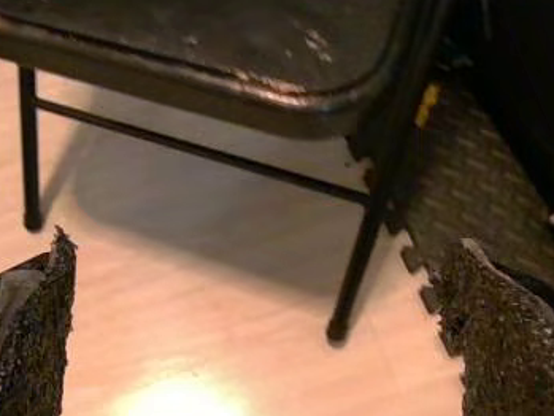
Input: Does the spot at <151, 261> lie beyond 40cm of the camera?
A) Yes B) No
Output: A)
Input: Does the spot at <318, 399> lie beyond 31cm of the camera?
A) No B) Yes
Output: B)
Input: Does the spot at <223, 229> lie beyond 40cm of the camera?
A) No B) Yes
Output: B)
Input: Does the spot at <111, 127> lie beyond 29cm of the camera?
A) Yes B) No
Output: A)
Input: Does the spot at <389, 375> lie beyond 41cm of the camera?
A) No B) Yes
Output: B)
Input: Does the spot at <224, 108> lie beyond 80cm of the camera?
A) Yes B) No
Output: B)
